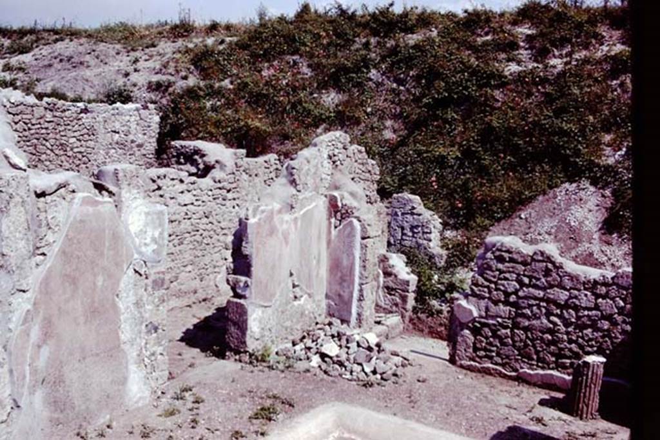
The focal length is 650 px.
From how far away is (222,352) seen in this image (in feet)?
28.8

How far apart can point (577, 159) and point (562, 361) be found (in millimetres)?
9346

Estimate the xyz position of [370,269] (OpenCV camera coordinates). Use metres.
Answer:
(0.64, 0.78, 10.21)

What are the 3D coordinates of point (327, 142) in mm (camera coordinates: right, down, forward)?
(-37, -1274, 10648)

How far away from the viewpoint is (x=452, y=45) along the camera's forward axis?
22.2 m

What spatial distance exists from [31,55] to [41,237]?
2181 centimetres

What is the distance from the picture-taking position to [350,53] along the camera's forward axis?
23.2m

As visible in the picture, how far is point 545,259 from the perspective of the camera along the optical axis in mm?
8438

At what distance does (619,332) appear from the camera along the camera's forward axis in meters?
8.12

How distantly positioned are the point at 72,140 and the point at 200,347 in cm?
875

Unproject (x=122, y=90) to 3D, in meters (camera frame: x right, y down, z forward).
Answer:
(-6.92, -4.32, 21.77)

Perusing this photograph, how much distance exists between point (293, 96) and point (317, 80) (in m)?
1.17

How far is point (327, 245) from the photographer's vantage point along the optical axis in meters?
10.1

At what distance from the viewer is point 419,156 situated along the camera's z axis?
18000 millimetres

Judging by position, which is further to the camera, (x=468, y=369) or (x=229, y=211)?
(x=229, y=211)

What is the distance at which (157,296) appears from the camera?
689 centimetres

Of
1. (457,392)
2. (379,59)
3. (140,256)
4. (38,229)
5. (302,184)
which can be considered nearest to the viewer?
(38,229)

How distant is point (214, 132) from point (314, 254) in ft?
36.1

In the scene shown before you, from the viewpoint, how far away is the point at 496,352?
884 cm

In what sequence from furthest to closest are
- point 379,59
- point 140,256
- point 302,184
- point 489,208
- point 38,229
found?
point 379,59, point 489,208, point 302,184, point 140,256, point 38,229

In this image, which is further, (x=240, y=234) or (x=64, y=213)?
(x=240, y=234)

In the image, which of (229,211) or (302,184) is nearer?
(302,184)

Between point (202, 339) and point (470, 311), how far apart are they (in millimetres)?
3830
